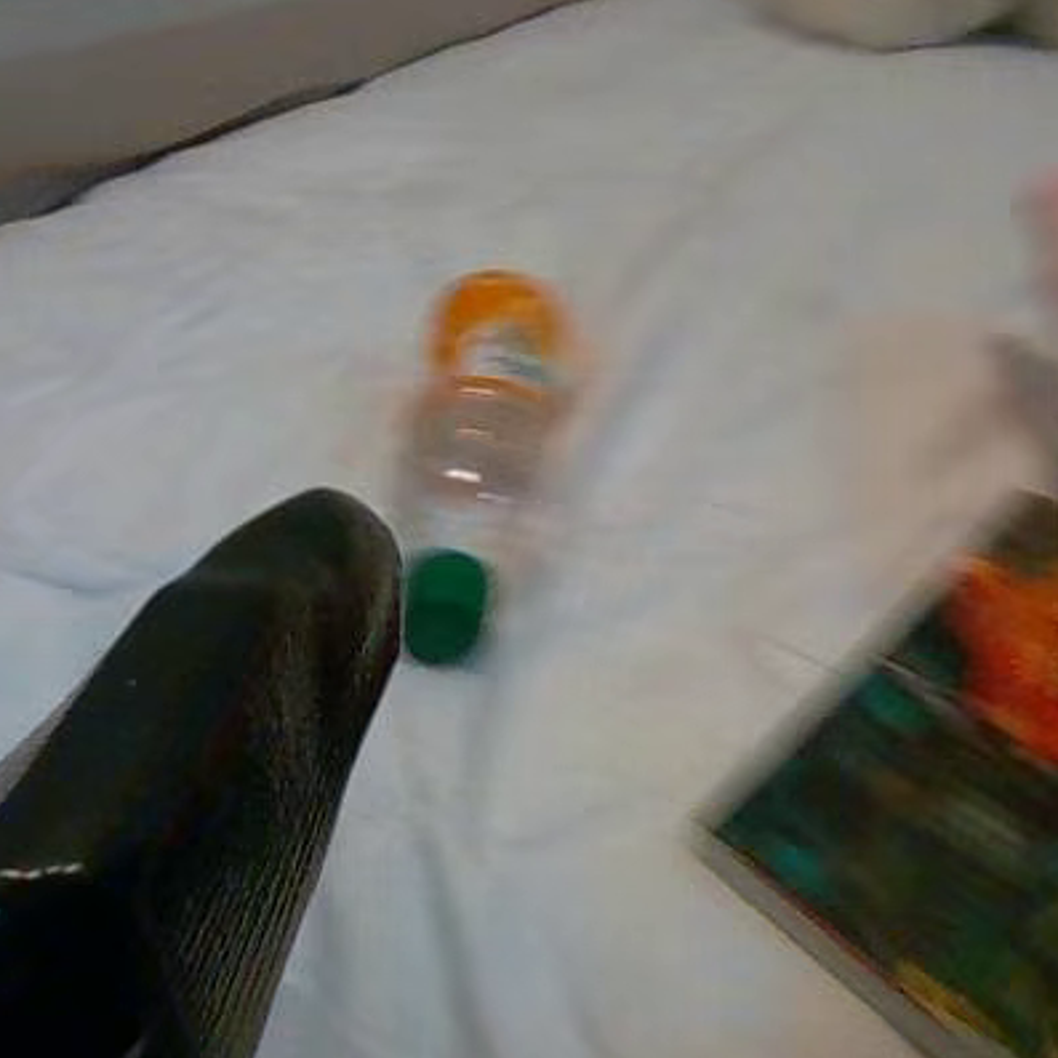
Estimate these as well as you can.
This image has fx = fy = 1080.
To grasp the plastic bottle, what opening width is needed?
0.050 meters

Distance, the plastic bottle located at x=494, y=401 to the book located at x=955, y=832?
0.212 meters

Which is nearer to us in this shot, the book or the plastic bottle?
the book

